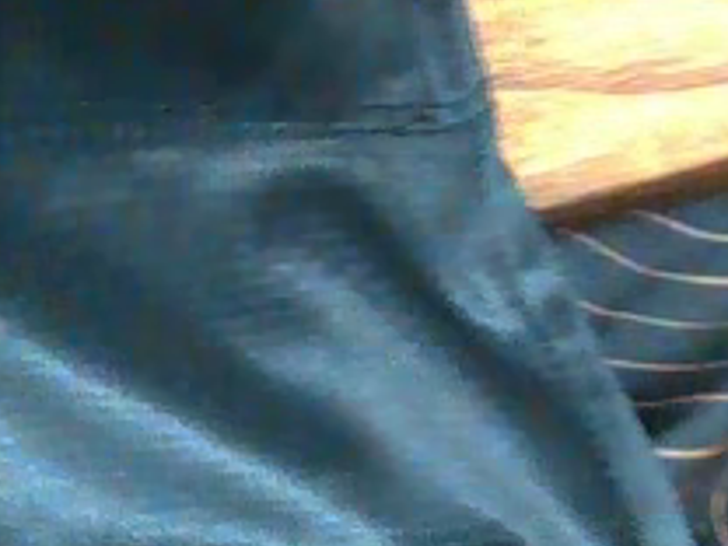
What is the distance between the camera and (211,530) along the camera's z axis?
5.77 inches

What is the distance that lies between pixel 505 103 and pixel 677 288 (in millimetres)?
40

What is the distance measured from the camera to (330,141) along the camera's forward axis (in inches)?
5.55

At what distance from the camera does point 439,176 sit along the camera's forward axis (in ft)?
0.481

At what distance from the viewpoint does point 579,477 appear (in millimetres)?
159

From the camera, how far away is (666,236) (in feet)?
0.550

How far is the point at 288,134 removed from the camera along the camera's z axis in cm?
13.9

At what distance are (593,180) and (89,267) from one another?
0.072 meters

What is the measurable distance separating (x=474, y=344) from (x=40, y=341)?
0.057m

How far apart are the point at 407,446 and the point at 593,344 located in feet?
0.099

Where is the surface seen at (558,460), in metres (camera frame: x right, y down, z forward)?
(0.027, 0.026, 0.158)

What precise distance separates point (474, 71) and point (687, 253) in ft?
0.151

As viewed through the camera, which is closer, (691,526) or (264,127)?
(264,127)

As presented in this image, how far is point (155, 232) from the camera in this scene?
0.446 feet

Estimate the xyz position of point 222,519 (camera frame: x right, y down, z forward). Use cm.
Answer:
(-1.9, 3.2, 14.6)

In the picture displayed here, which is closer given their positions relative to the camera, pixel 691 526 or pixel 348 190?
pixel 348 190

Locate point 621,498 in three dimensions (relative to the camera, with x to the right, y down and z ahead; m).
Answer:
(0.036, 0.032, 0.162)

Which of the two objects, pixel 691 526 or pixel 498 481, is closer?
pixel 498 481

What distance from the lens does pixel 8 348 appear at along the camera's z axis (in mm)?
129

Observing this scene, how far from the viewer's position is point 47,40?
13.0 cm

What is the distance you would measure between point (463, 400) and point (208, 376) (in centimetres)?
3.5
